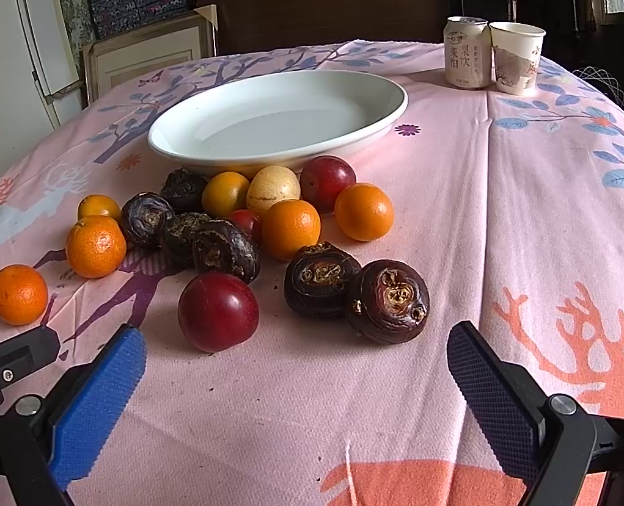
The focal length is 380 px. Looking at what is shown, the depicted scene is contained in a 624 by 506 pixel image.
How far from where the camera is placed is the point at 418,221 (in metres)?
0.246

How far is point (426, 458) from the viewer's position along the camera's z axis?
130mm

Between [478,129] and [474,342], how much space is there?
0.977 feet

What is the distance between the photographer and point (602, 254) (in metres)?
0.187

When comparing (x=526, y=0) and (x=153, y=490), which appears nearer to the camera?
(x=153, y=490)

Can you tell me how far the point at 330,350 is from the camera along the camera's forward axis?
179 millimetres

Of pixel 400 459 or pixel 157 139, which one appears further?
pixel 157 139

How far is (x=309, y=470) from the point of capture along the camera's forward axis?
13.3cm

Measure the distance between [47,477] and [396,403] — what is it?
13.6 centimetres

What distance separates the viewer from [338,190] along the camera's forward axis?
0.814 ft

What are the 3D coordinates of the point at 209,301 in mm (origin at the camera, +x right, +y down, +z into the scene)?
(-48, 23, 171)

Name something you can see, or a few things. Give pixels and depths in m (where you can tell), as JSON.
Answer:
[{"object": "white oval plate", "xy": [357, 129]}, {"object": "paper cup", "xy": [516, 57], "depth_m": 0.354}, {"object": "drink can", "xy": [466, 52], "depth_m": 0.389}]

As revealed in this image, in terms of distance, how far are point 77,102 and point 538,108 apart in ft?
5.623

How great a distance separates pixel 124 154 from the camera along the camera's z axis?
39.6cm

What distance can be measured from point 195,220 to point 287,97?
0.257 m

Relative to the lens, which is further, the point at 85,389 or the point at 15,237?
the point at 15,237

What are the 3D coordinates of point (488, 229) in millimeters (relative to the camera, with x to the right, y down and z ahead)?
(114, -14, 225)

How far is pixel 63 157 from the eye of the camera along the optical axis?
420 mm
